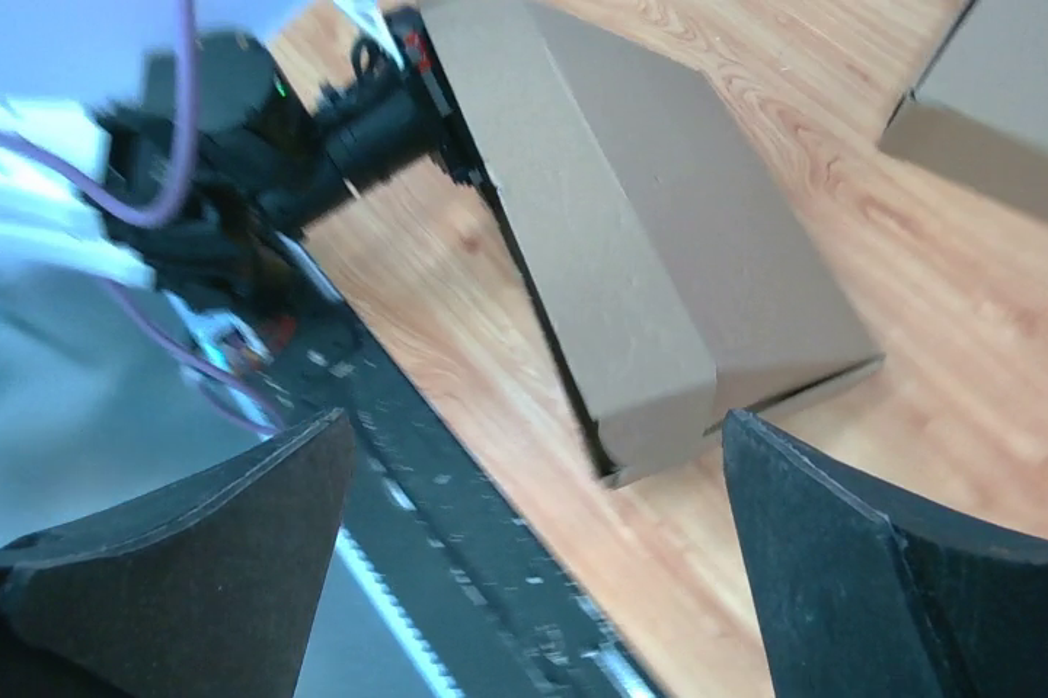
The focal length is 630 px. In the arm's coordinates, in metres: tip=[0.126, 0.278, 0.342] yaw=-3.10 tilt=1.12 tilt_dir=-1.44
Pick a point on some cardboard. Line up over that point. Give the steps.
Cardboard: pixel (699, 319)
Where the gripper would land: (613, 470)
Error right in the picture ≈ 0.056 m
Error up in the picture ≈ 0.062 m
Picture right, in the arm's axes = (cos(yaw), sin(yaw)) = (cos(-3.10), sin(-3.10)) = (-0.999, -0.042)
Picture up, in the arm's axes = (-sin(yaw), cos(yaw)) = (0.042, -0.999)
Move = error right × picture right + error up × picture up = 0.056 × (-0.999, -0.042) + 0.062 × (0.042, -0.999) = (-0.053, -0.064) m
Target = tip + move = (0.126, 0.278) + (-0.053, -0.064) = (0.073, 0.214) m
Distance to move = √((-0.053)² + (-0.064)²) = 0.083 m
Lined up already (within 0.02 m)? 0.083 ≥ 0.02, so no
